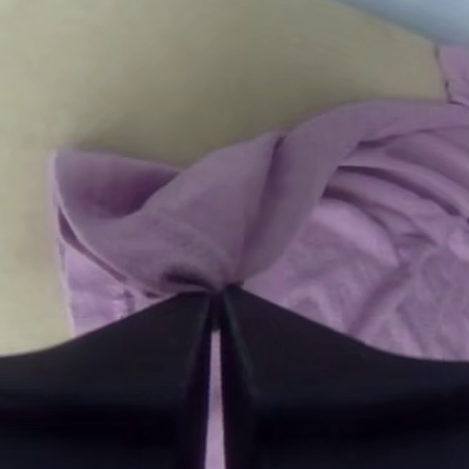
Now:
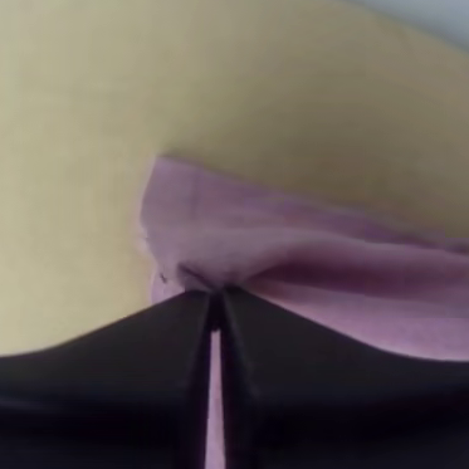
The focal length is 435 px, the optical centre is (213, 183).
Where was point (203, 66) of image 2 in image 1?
[176, 92]
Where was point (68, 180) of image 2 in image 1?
[13, 274]
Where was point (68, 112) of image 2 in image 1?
[5, 174]
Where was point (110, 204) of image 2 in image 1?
[71, 302]
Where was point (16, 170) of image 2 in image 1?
out of view
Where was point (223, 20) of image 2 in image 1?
[197, 29]
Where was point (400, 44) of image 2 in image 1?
[390, 48]
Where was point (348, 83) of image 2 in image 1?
[344, 101]
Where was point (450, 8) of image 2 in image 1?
[429, 1]
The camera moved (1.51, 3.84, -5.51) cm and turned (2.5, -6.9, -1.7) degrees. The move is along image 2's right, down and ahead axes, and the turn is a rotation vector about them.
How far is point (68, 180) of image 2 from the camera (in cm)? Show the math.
Match in image 1: (13, 274)
Lens distortion: too large to triangulate
Estimated depth: about 20.3 cm
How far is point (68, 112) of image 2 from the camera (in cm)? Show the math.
Match in image 1: (5, 174)
Lens distortion: too large to triangulate
Estimated depth: about 21.7 cm
